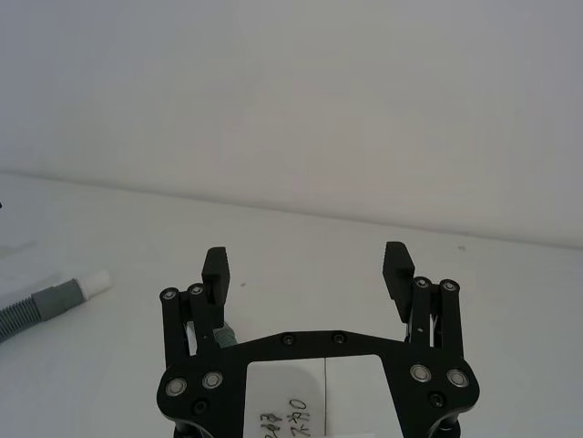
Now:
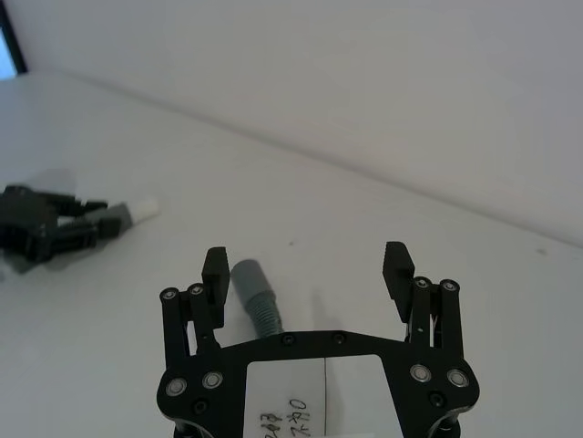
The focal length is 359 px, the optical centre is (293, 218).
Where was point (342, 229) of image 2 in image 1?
[299, 253]
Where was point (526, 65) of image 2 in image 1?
[434, 90]
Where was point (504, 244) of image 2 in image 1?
[445, 247]
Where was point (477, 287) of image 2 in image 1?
hidden
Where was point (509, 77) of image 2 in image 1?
[423, 101]
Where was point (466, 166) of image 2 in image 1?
[402, 182]
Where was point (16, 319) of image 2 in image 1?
out of view
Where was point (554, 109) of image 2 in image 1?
[463, 124]
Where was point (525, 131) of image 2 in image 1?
[444, 146]
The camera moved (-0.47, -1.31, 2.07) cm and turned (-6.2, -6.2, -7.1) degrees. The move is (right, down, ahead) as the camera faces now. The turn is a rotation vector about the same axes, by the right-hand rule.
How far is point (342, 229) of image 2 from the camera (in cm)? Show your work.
In image 1: (299, 253)
Lens distortion: small
With the camera's turn undone = (299, 253) rotated by (6.2, 6.2, 7.1) degrees = (336, 217)
Parallax in y = 217 − 229 = -12 px
Pixels from centre = 217 − 218 = -1 px
Depth = (focal length × move down − pixels from centre × move ahead) / parallax = (359 × (-1.31) − (-1) × 2.07) / (-12) = (-470.29 − (-2.07)) / (-12) = -468.22 / (-12) = 39.0 cm
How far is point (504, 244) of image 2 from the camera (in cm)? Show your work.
In image 1: (445, 247)
Lens distortion: small
With the camera's turn undone = (445, 247) rotated by (6.2, 6.2, 7.1) degrees = (489, 231)
Parallax in x = 489 − 504 = -15 px
Pixels from centre = 489 − 293 = 196 px
Depth = (focal length × move right − pixels from centre × move ahead) / parallax = (359 × (-0.47) − 196 × 2.07) / (-15) = (-168.73 − 405.72) / (-15) = -574.45 / (-15) = 38.3 cm
